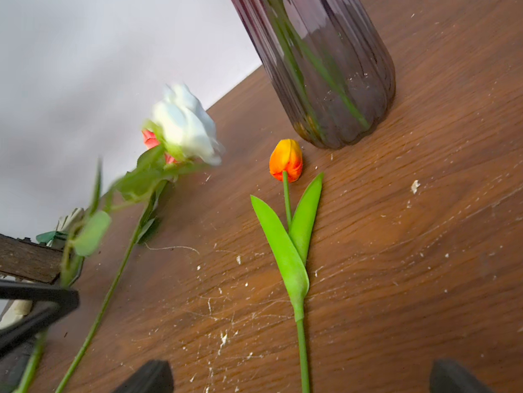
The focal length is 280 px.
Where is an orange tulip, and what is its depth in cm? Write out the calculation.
Pixel: (286, 161)
Edge pixels: (269, 160), (303, 160)
Apparent span = 303 − 269 = 34 px
True span ≈ 3.3 cm
Depth = focal length × true span / apparent span = 280 × 3.3 / 34 = 27.2 cm
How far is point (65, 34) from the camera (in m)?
0.455
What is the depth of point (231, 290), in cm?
26.2
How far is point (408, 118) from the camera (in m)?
0.241
